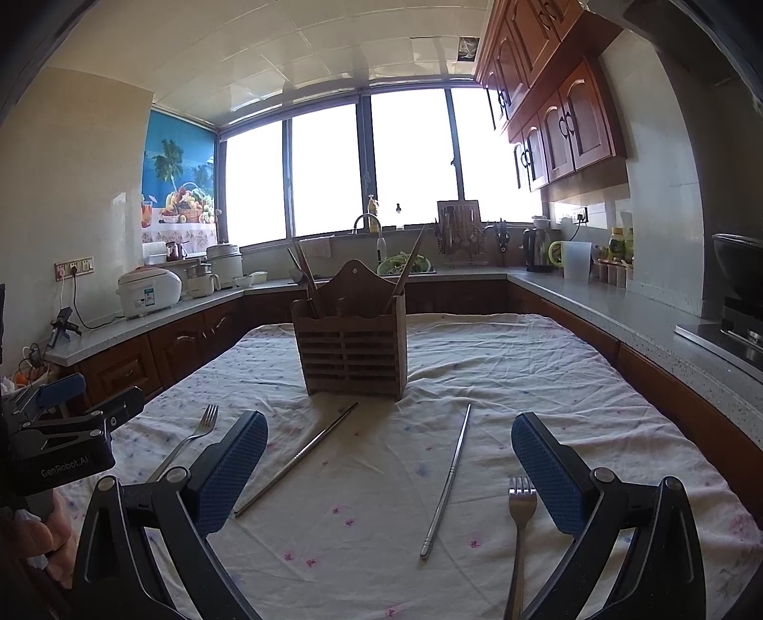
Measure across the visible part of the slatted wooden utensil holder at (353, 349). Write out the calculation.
Actual size ≈ 18.9 cm
Edges: (348, 262), (350, 393)
Apparent size = √((350 − 348)² + (393 − 262)²) = 131 px
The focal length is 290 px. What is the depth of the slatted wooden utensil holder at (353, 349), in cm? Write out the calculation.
Distance = focal length × actual size ÷ apparent size = 290 × 18.9 ÷ 131 = 41.8 cm
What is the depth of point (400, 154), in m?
1.905
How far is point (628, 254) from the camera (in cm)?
89.6
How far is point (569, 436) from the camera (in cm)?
25.6
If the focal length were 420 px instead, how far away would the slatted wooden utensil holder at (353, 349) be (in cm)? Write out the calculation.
Distance = focal length × actual size ÷ apparent size = 420 × 18.9 ÷ 131 = 60.6 cm
